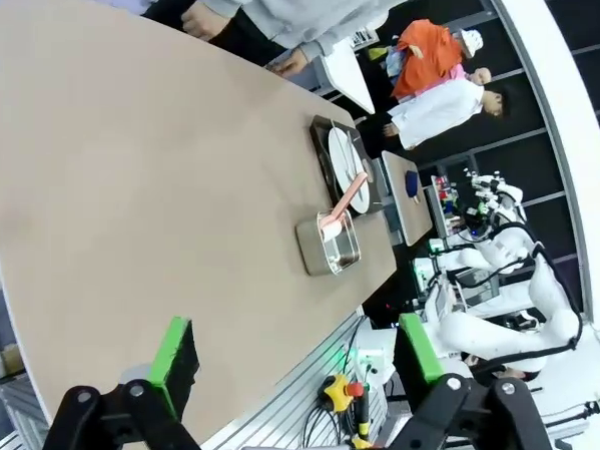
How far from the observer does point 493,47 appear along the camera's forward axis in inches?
140.27

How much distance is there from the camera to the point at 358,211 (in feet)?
3.298

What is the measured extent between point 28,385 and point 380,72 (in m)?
2.975

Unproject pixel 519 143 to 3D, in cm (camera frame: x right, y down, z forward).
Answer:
(265.7, -97.4, 378.1)

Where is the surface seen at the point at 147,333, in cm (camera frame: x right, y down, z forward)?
(-16.4, 11.7, 35.8)

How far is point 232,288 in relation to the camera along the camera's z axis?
50.1cm

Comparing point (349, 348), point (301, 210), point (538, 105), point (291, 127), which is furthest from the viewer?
point (538, 105)

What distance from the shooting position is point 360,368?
42.77 inches

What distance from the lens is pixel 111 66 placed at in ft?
1.299

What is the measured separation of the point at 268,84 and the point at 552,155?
4239mm

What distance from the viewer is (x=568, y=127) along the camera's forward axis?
3.235 metres

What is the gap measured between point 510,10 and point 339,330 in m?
4.242

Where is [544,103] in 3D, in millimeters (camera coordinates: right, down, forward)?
(2830, -1389, 3377)

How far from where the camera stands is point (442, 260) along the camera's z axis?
208.4 centimetres

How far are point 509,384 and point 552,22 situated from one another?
15.570 ft

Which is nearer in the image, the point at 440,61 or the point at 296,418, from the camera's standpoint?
the point at 296,418

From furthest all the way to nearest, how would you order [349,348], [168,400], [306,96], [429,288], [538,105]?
1. [538,105]
2. [429,288]
3. [349,348]
4. [306,96]
5. [168,400]

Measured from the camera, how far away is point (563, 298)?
0.857m

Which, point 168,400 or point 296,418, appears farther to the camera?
point 296,418

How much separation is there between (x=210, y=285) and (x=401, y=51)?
9.020 feet

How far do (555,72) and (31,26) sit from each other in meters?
4.564

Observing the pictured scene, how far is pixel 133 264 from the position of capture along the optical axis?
14.49 inches

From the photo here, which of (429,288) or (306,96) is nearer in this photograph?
(306,96)
